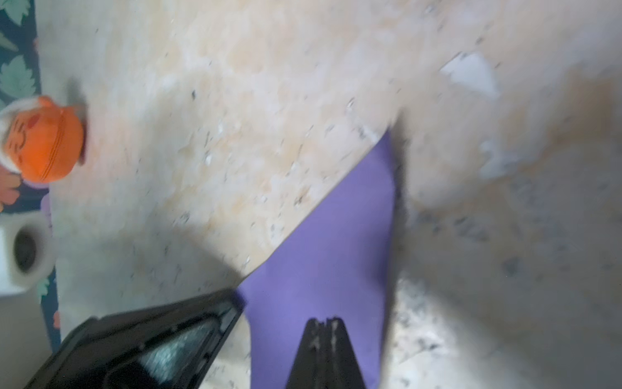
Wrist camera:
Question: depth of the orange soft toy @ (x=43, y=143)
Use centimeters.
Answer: 31.4 centimeters

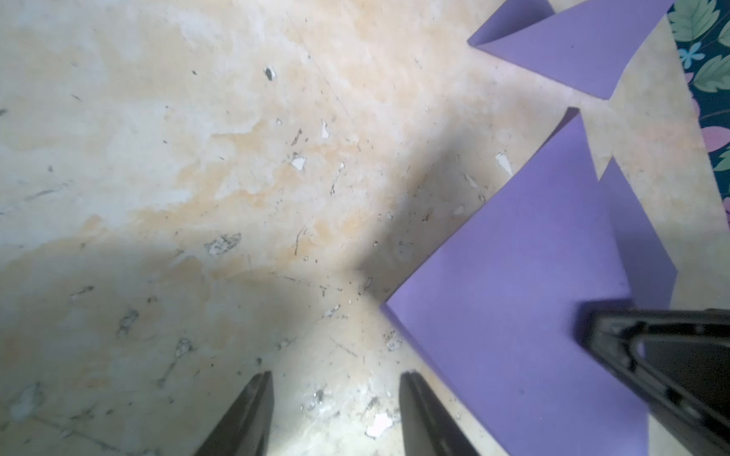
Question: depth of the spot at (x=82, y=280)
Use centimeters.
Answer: 9.7 centimeters

